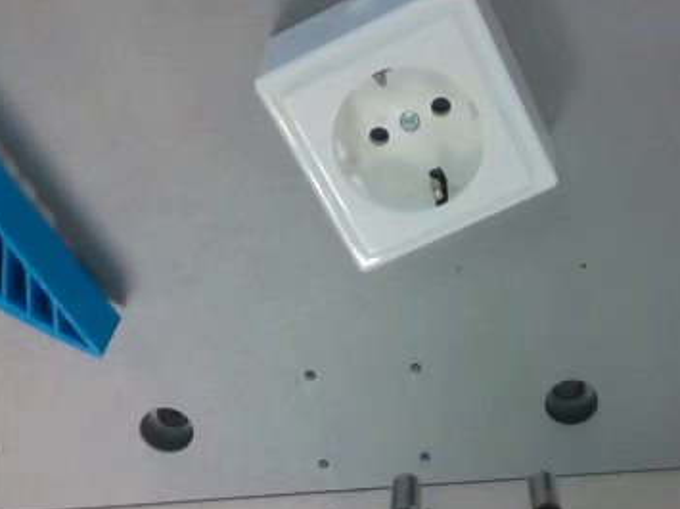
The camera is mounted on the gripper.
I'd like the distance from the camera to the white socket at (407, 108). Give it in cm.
Its depth is about 32.2cm.

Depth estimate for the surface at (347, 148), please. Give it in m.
0.318m.

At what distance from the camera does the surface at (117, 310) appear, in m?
Close to 0.393m.

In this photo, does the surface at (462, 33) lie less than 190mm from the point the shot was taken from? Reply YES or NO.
NO.

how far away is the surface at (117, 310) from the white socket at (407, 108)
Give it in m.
Somewhere around 0.128m.

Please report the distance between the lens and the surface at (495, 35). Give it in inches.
The surface at (495, 35) sits about 12.4in away.

